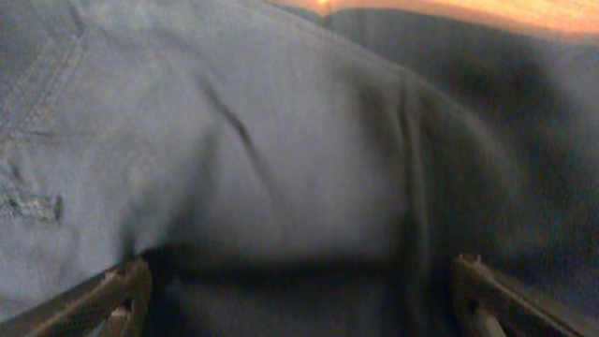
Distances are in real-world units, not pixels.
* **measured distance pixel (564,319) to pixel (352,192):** 6.6 centimetres
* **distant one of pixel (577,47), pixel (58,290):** pixel (577,47)
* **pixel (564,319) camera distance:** 6.0 centimetres
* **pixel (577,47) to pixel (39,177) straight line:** 23.3 centimetres
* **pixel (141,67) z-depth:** 13.6 centimetres
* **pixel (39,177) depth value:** 12.0 centimetres
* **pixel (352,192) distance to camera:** 11.4 centimetres
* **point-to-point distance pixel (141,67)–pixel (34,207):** 7.1 centimetres
